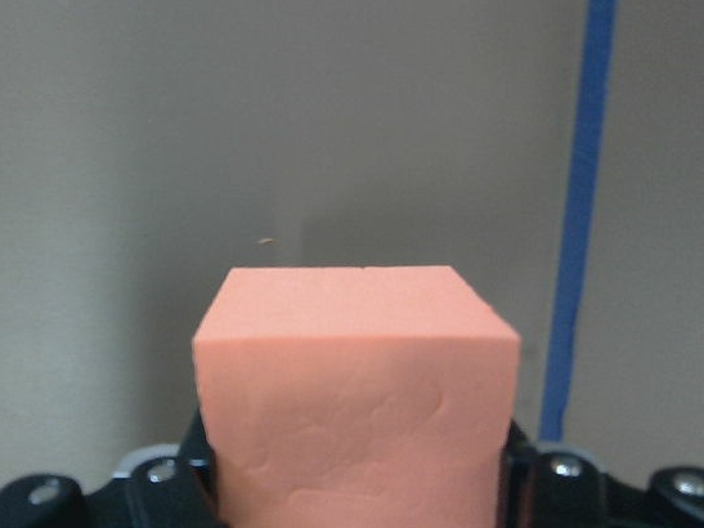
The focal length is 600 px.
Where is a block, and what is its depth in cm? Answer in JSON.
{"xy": [357, 385], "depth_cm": 11.9}
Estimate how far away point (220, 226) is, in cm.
21.5
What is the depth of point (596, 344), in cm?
21.9
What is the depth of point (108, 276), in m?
0.220
